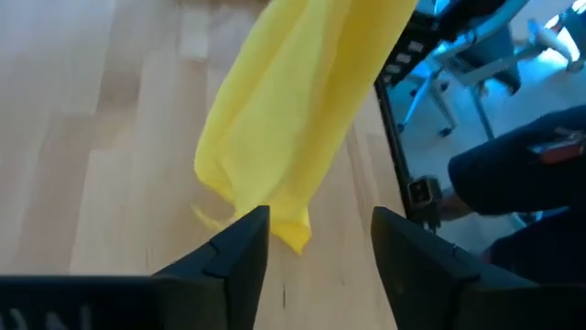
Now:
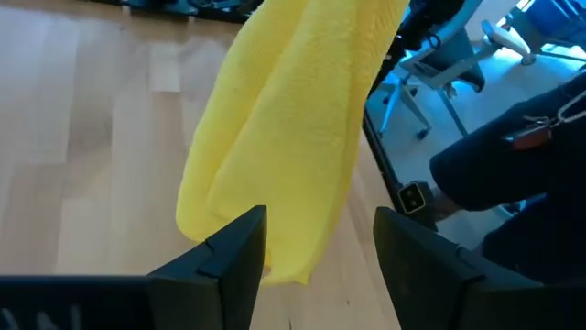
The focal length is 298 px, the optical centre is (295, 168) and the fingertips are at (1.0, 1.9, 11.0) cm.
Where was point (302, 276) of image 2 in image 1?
[296, 244]
